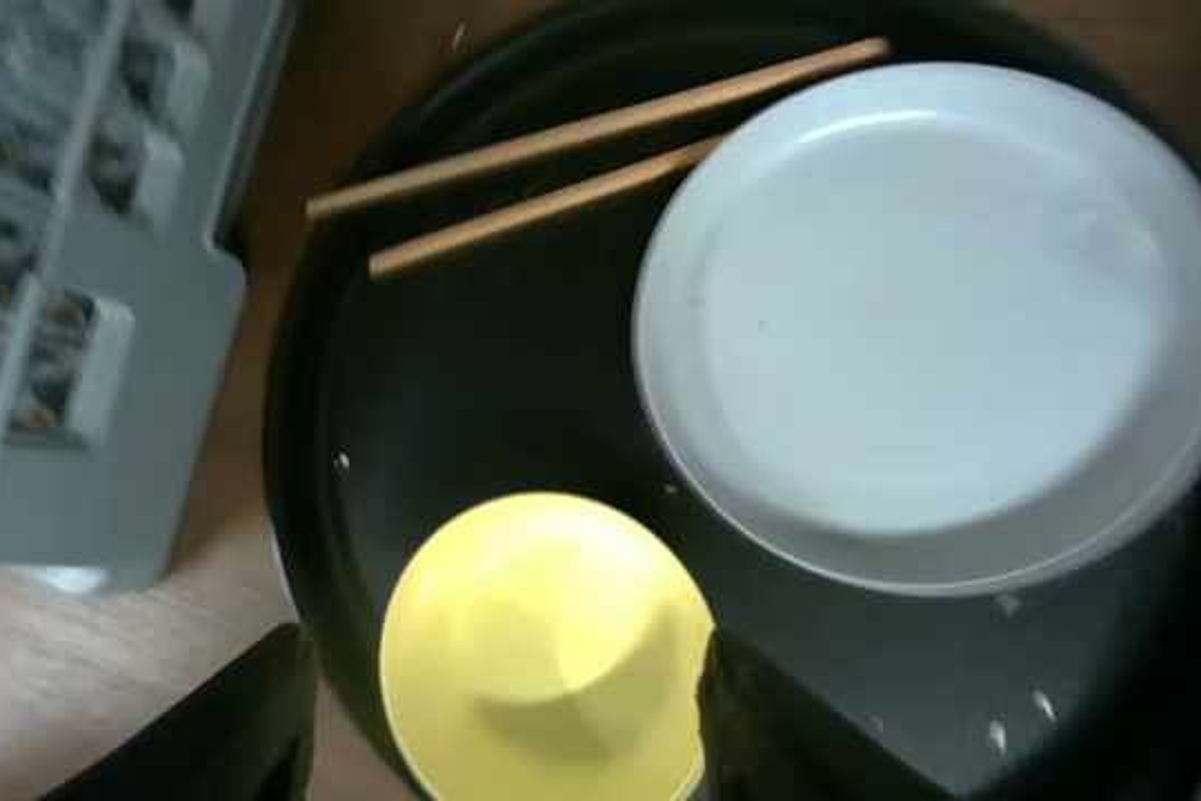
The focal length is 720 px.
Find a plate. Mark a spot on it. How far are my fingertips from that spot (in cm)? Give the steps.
Where the fingertips would meet: pixel (501, 663), depth ≈ 9.5 cm
Plate: pixel (926, 343), depth ≈ 26.5 cm
Ahead = object depth − fingertip depth = 26.5 − 9.5 = 17.0 cm
Right of the fingertips ≈ 15.6 cm
Down from the fingertips ≈ -5.5 cm
Straight-line distance = √(ahead² + right² + down²) = √(17.0² + 15.6² + (-5.5)²) = 23.7 cm
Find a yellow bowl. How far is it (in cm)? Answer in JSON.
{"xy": [546, 633], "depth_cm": 28.3}
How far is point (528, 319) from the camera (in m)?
0.312
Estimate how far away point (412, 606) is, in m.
0.271
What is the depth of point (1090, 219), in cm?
24.9
